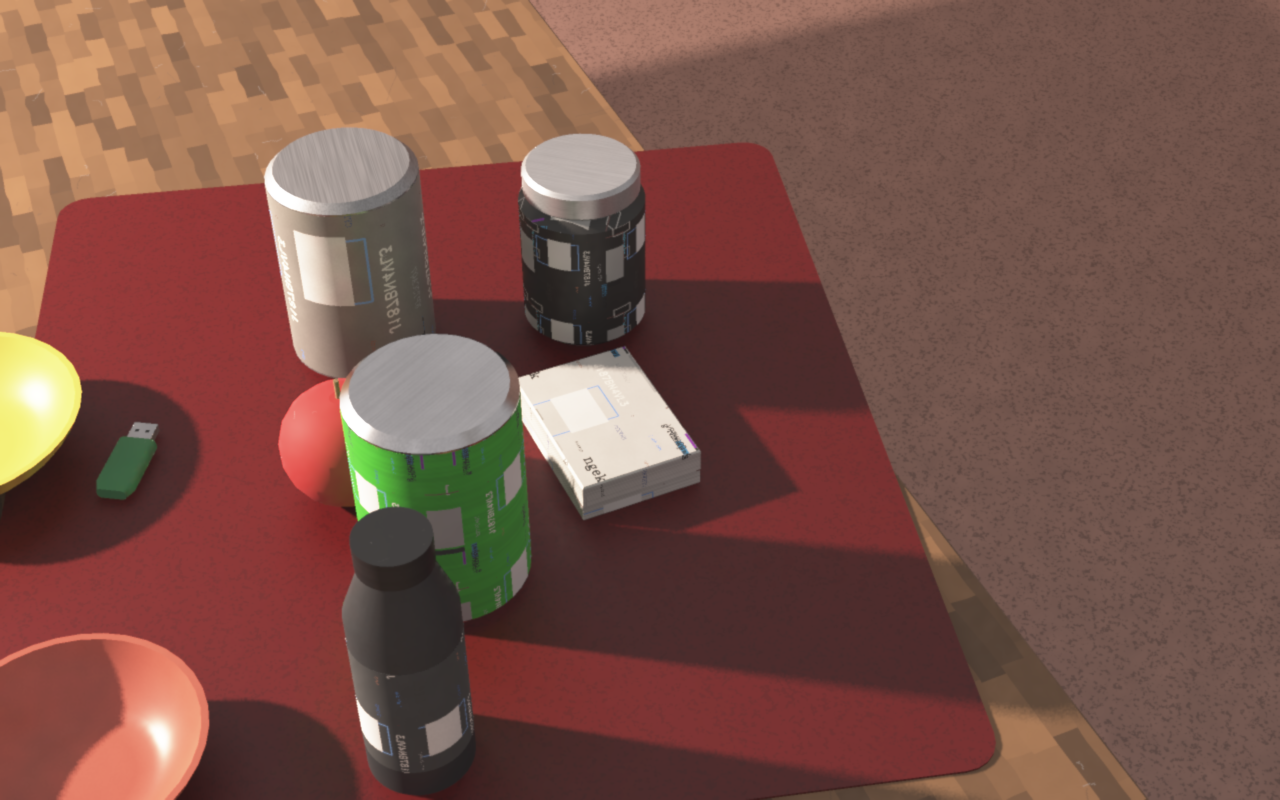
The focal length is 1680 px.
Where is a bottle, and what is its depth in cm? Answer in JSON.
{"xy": [407, 655], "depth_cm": 61.2}
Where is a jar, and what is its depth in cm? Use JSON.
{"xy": [582, 239], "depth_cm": 82.7}
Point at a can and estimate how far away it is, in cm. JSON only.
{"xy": [446, 456], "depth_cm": 66.5}
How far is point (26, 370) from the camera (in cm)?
84.0
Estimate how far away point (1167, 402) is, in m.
2.017
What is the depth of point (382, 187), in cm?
79.5
